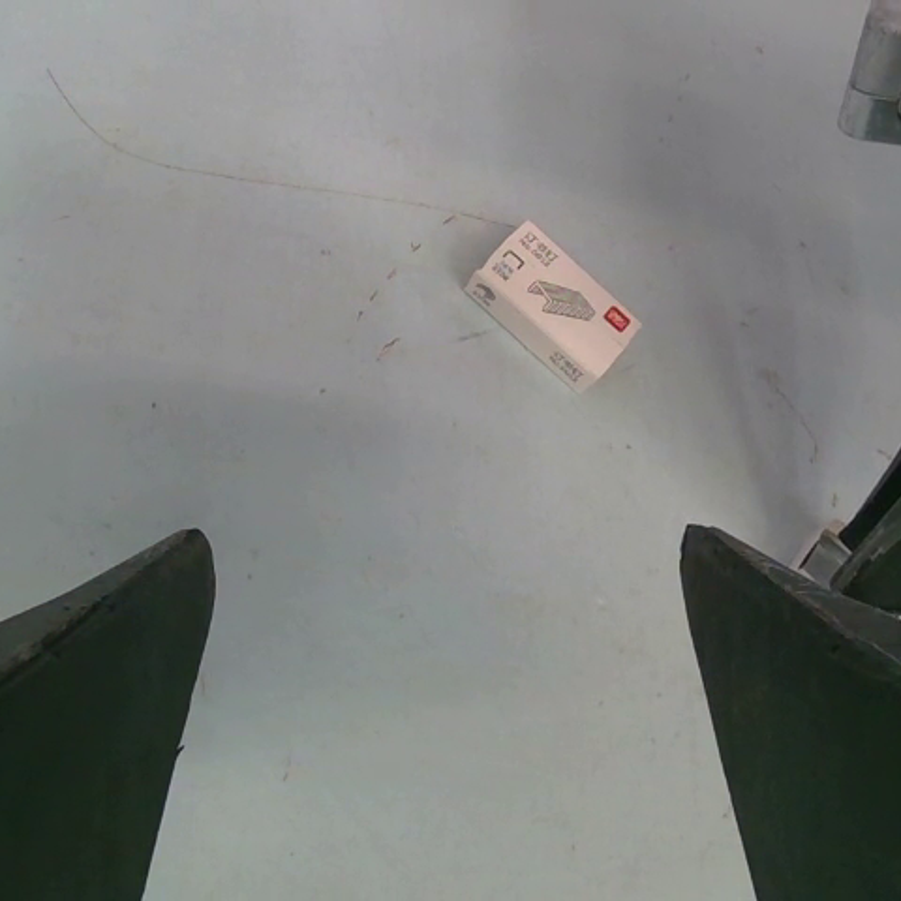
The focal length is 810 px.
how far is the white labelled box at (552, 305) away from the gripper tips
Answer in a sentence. From the fingertips, the distance to the white labelled box comes to 5.5in.
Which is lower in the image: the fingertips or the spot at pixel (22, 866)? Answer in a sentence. In the image, the spot at pixel (22, 866) appears lower than the fingertips.
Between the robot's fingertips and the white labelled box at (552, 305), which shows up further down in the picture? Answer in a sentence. In the picture, the robot's fingertips appear further down.
